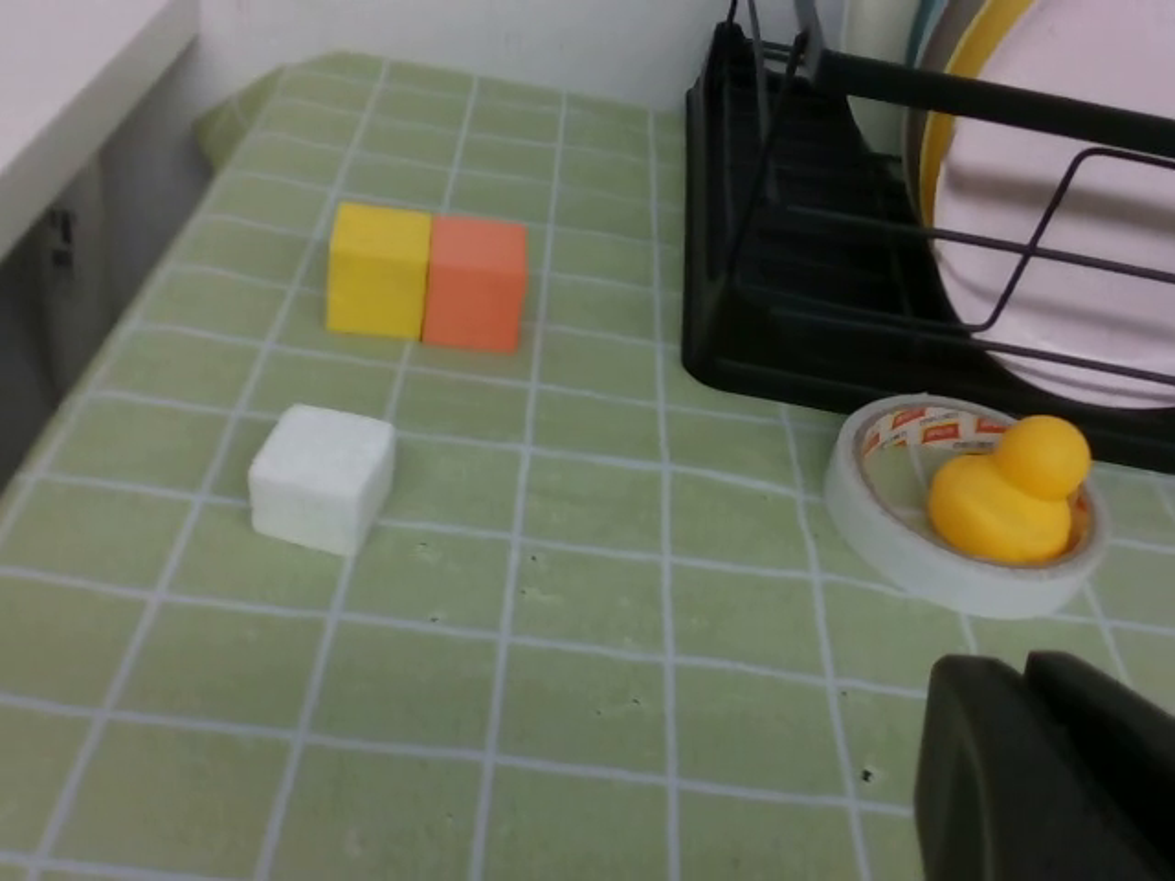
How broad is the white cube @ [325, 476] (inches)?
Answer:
That'd be about 1.5 in.
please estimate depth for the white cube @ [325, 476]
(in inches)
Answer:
The white cube @ [325, 476] sits about 11.6 in away.
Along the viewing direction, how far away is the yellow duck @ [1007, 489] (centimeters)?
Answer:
The camera is 33.8 cm from the yellow duck @ [1007, 489].
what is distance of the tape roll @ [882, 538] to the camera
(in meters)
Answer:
Around 0.330 m.
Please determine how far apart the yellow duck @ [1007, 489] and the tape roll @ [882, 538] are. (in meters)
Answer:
Around 0.043 m.
